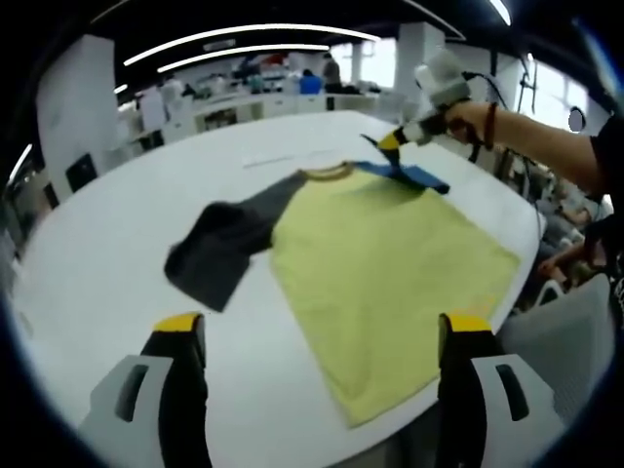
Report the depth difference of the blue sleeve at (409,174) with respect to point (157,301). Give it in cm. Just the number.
26
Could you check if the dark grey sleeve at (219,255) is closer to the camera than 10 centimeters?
no
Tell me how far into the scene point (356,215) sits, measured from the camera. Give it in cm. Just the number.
33
